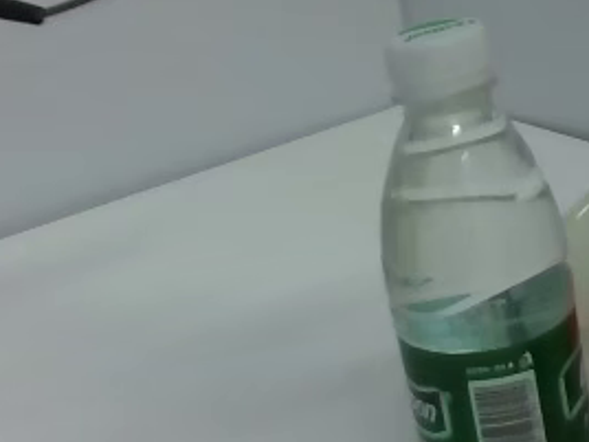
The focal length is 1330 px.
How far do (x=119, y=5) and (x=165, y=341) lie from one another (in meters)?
0.315

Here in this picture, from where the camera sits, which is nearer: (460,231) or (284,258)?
(460,231)

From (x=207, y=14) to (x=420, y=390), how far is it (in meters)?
0.550

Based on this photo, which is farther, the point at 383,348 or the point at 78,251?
the point at 78,251

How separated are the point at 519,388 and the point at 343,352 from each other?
0.212 metres

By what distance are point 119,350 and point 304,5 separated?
370 mm

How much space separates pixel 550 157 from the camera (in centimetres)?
81.2

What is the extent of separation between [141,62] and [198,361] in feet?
1.092

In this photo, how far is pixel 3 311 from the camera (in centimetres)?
76.6

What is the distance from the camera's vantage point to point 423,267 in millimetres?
411

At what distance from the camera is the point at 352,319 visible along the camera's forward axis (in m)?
0.652

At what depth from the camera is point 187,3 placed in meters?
0.925

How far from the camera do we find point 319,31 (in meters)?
0.968

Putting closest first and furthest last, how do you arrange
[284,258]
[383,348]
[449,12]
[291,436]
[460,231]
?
[460,231] → [291,436] → [383,348] → [284,258] → [449,12]

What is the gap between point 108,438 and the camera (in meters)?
0.589

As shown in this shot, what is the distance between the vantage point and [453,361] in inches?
16.29

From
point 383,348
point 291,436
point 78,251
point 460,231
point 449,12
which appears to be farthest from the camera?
point 449,12

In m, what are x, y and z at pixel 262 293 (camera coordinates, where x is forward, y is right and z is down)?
(0.710, -0.017, 0.039)

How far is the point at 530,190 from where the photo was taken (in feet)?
1.344

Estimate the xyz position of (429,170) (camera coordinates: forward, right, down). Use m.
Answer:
(0.406, 0.041, -0.016)

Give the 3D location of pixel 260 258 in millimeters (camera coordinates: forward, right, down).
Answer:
(757, -19, 21)

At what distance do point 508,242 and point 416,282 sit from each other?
0.032 m

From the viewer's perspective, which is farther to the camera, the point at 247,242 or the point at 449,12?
the point at 449,12
